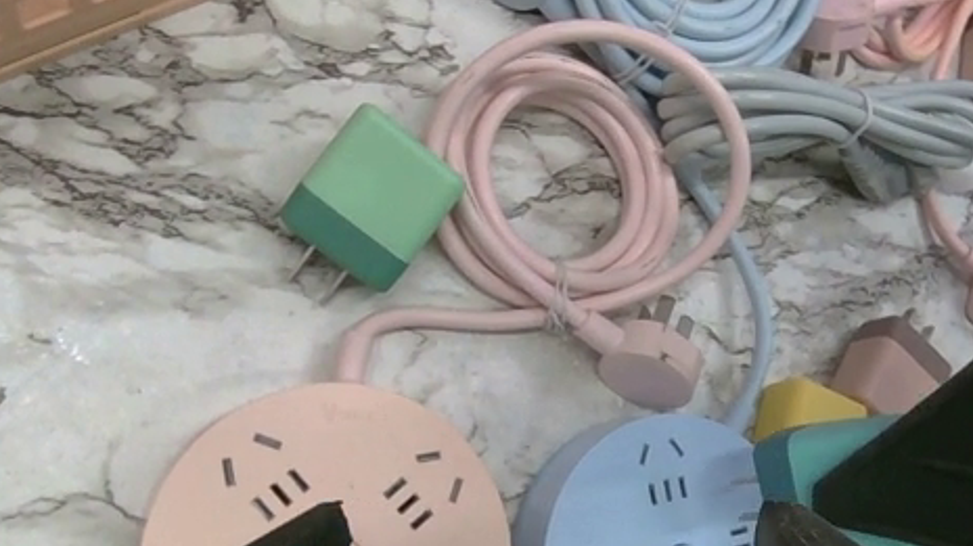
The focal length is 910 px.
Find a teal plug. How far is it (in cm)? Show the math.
Location: (375, 197)
Endpoints: (326, 257), (420, 140)
Apparent size = sqrt((420 - 326)^2 + (257 - 140)^2) = 150 px
Physical size ≈ 4.7 cm
Depth = focal length * physical size / apparent size = 910 * 4.7 / 150 = 28.5 cm
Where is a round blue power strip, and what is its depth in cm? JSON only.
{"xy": [641, 507], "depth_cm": 31.4}
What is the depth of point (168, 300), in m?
0.279
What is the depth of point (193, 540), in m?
0.249
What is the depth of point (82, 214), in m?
0.271
